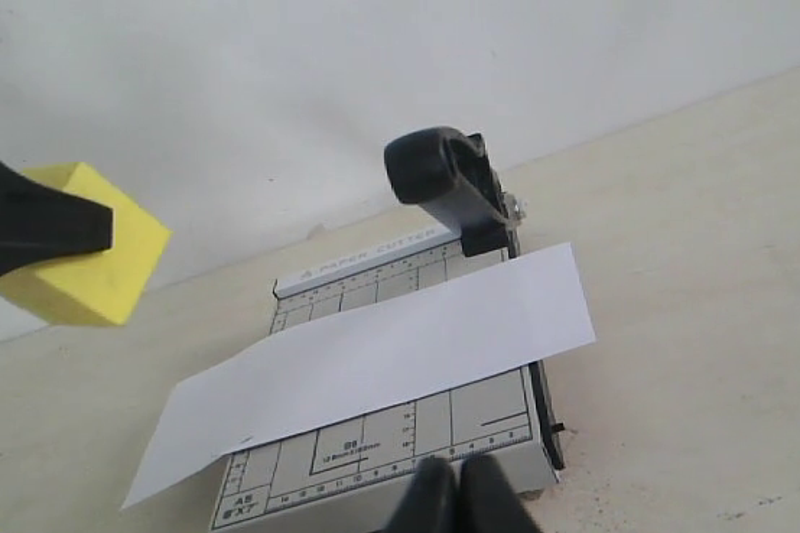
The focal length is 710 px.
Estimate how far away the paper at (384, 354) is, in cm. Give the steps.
Actual size ≈ 27.9 cm
Edge pixels: (154, 436), (580, 285)
Apparent size = √((580 − 154)² + (436 − 285)²) = 452 px
Depth = focal length × actual size / apparent size = 710 × 27.9 / 452 = 43.8 cm
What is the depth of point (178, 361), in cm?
58.2
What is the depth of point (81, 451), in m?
0.531
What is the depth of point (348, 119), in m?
0.594
